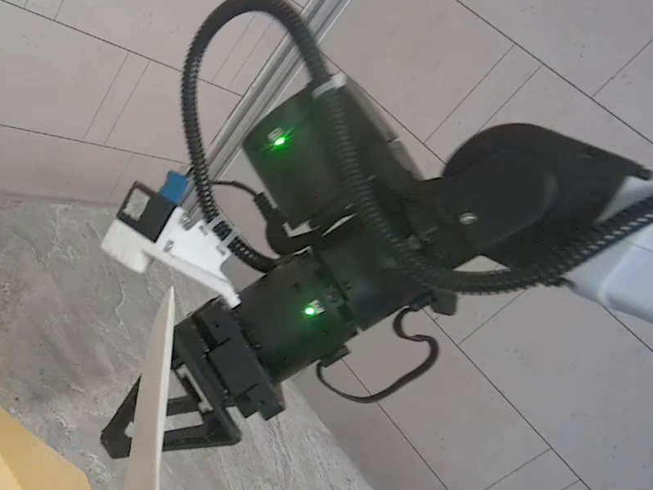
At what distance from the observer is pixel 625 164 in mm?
299

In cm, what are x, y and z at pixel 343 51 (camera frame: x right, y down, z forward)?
(1.1, -24.4, 82.1)

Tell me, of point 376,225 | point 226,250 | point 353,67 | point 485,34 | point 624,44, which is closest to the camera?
point 376,225

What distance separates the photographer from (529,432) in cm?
72.6

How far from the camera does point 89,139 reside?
664 millimetres

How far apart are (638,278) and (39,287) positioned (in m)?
0.473

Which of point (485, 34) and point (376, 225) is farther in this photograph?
point (485, 34)

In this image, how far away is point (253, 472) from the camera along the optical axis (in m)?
0.567

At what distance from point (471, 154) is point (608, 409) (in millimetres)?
499

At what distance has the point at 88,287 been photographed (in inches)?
22.65

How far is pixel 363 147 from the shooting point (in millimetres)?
316

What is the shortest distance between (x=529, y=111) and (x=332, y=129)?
1.582 feet

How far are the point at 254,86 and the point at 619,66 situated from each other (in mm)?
412

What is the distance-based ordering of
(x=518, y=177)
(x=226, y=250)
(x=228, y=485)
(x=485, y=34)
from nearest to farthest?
(x=518, y=177)
(x=226, y=250)
(x=228, y=485)
(x=485, y=34)

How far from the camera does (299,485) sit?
61.1 cm

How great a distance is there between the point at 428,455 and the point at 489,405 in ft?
0.315

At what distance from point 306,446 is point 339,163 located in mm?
447

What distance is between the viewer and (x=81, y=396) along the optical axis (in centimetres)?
45.8

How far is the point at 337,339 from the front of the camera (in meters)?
0.332

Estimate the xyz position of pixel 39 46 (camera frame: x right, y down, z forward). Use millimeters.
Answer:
(-295, -198, 529)

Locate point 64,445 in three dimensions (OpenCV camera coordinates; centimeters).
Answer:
(-21.3, 15.7, 40.9)

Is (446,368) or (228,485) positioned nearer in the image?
(228,485)
